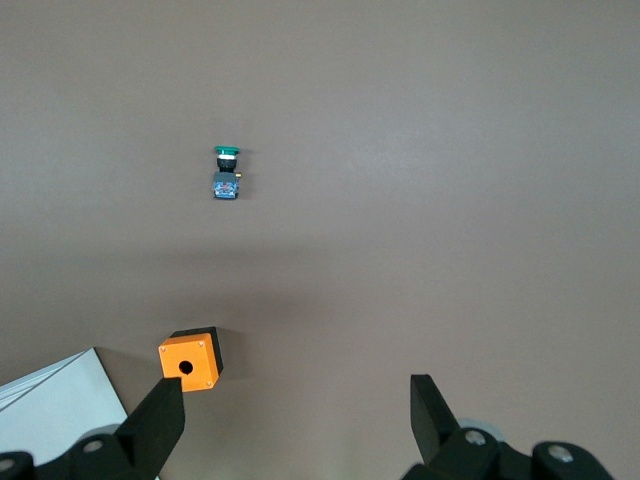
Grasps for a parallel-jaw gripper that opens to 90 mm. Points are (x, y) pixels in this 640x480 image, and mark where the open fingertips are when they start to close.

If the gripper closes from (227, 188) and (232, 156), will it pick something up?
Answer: No

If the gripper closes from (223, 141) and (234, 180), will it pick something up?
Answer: No

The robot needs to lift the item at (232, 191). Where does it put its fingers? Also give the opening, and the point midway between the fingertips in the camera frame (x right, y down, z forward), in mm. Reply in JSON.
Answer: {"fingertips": [[211, 171], [248, 174]], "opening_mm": 58, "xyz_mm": [-145, -107, 606]}

